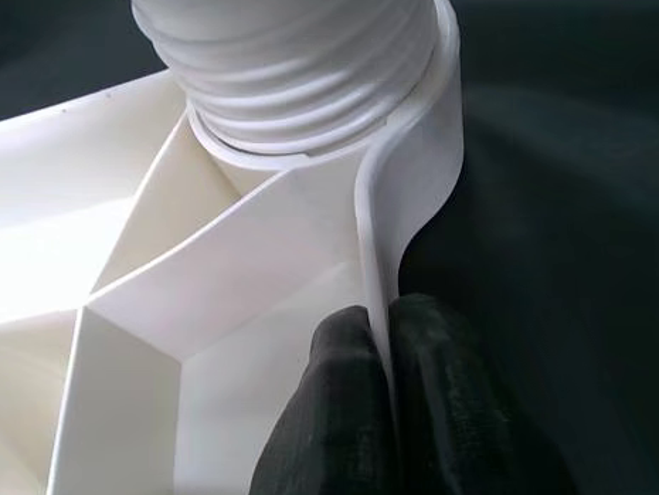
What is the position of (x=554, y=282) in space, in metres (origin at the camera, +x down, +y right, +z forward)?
(0.008, 0.049, 0.125)

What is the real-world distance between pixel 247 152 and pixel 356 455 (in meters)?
0.080

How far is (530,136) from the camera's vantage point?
14.6 centimetres

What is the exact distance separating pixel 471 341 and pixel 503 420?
0.015 meters

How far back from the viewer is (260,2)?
8.9cm

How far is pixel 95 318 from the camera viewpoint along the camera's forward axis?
13.8cm

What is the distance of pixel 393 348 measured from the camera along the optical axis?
0.077 meters

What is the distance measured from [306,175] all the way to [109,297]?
5.5 centimetres

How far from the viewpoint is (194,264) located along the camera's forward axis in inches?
5.25

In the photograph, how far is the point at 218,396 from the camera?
146 millimetres

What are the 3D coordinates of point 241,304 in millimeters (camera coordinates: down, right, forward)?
(14, -22, 148)

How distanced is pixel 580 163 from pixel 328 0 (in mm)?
77

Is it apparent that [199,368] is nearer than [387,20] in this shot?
No

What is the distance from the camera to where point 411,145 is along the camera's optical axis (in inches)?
4.55

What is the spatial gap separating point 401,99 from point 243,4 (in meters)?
0.037

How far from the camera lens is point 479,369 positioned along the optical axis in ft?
0.224

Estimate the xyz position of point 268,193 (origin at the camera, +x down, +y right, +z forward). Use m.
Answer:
(-0.011, -0.012, 0.121)

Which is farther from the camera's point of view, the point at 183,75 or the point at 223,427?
the point at 223,427

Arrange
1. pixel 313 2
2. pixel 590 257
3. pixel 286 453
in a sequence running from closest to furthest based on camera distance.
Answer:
pixel 286 453, pixel 313 2, pixel 590 257

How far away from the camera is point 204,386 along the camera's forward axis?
14.9 centimetres

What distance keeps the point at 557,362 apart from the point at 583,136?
0.060m

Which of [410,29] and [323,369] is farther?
[410,29]

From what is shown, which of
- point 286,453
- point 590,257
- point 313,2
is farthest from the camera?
point 590,257
